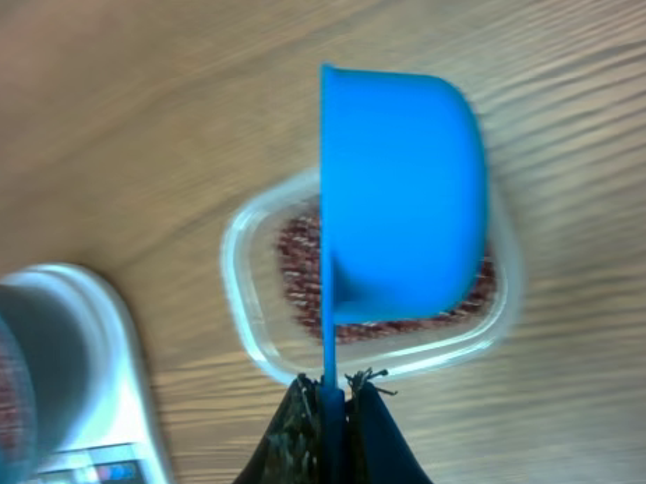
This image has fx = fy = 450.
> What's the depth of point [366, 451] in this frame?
Around 6.3 centimeters.
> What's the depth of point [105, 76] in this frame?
Around 39.6 centimeters.
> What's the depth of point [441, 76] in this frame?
Around 28.6 centimeters.
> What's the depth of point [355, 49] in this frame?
Around 30.8 centimeters.
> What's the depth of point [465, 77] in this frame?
Around 28.0 centimeters.
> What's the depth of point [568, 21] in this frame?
Around 25.6 centimeters.
